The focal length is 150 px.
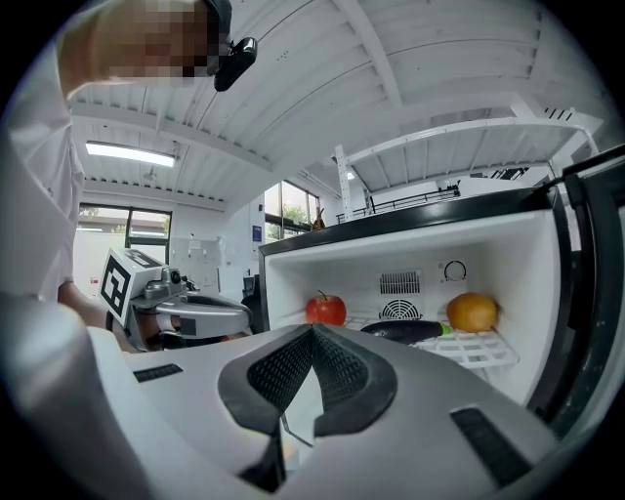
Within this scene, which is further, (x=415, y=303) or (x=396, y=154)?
(x=396, y=154)

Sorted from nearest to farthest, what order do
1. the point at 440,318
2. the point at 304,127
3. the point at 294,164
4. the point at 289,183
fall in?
1. the point at 440,318
2. the point at 304,127
3. the point at 294,164
4. the point at 289,183

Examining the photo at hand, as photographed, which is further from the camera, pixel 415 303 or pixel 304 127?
pixel 304 127

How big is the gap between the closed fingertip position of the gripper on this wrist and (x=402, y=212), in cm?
12.9

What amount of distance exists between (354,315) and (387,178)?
44.39 inches

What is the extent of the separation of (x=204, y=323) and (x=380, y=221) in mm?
203

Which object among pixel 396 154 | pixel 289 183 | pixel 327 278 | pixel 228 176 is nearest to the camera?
pixel 327 278

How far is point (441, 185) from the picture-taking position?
160.57 inches

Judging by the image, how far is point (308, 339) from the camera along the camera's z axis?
0.10 metres

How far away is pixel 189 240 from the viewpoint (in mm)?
2242

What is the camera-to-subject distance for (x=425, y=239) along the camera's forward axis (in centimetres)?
12.2

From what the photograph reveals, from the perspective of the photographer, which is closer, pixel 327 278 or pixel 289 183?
pixel 327 278

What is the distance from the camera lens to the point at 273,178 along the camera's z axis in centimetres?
219.5

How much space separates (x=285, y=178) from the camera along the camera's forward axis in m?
2.15

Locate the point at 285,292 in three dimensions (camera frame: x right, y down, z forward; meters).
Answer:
(-0.053, 0.079, 0.271)

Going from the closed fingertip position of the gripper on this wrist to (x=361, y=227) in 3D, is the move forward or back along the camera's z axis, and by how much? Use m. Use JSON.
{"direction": "forward", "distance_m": 0.044}

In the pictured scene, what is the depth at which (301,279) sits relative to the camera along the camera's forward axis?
302mm

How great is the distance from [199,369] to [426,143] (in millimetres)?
1123

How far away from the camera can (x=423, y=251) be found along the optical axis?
0.884ft

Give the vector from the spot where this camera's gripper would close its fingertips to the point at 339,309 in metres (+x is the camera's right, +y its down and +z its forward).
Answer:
(0.055, 0.056, 0.155)

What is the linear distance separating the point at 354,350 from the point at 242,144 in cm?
233.6

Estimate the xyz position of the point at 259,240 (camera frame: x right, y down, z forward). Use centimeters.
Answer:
(-144.9, -26.5, 380.2)

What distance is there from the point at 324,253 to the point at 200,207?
3.67m

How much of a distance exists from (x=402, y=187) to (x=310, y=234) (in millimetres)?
1361

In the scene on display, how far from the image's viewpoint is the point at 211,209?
2916mm

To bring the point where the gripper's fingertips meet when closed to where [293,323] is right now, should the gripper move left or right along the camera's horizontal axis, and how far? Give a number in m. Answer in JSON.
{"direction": "left", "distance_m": 0.032}

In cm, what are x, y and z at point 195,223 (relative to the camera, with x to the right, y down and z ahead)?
(-251.8, -58.9, 264.2)
